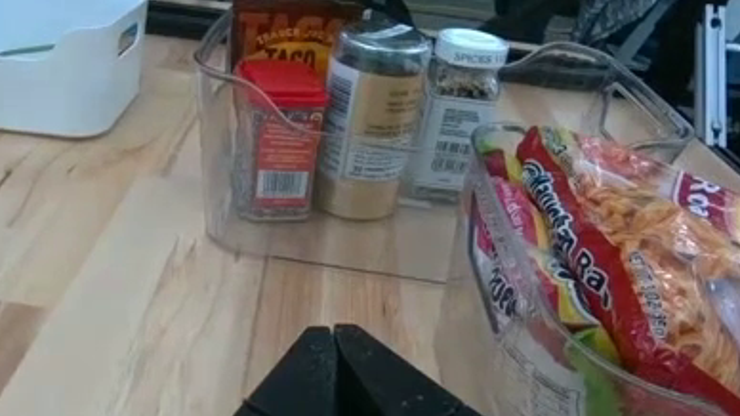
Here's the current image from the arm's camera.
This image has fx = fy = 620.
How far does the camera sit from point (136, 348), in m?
0.272 metres
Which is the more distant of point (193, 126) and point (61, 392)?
point (193, 126)
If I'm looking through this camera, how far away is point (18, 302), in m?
0.281 metres
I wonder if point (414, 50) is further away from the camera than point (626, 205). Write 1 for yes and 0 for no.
1
